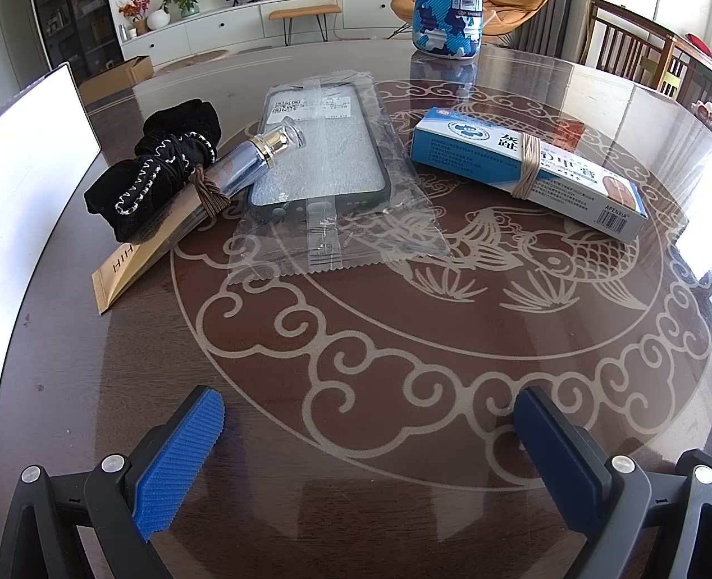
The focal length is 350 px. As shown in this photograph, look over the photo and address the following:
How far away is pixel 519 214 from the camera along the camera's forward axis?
167 mm

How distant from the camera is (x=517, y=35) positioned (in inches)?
76.17

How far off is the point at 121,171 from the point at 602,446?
25.2 cm

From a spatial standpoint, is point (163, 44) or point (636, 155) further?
point (163, 44)

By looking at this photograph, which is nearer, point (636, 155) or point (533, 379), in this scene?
point (533, 379)

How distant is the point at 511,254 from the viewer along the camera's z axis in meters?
0.150

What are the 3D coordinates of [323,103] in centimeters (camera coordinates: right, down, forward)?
(-2.4, -13.4, 22.2)

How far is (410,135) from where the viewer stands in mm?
215

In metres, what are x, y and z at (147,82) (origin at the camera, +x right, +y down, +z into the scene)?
(-0.308, -0.302, 0.371)

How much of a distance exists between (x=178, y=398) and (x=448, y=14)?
1.394 ft

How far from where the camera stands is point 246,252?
0.509 ft

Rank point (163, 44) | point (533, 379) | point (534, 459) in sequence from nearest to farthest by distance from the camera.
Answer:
1. point (534, 459)
2. point (533, 379)
3. point (163, 44)

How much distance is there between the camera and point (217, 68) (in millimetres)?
355

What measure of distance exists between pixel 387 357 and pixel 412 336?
1.3cm

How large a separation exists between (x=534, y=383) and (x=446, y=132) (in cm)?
13.2

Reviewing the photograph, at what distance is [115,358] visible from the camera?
12.3cm

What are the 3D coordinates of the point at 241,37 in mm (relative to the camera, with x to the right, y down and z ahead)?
(-889, -1921, 2011)

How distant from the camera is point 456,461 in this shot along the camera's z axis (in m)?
0.099

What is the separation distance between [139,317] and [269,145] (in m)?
0.104

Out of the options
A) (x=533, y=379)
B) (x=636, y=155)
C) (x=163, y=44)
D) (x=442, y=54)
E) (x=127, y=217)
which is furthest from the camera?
(x=163, y=44)

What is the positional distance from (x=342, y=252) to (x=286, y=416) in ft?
0.247

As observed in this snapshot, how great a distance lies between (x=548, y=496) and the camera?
88 mm
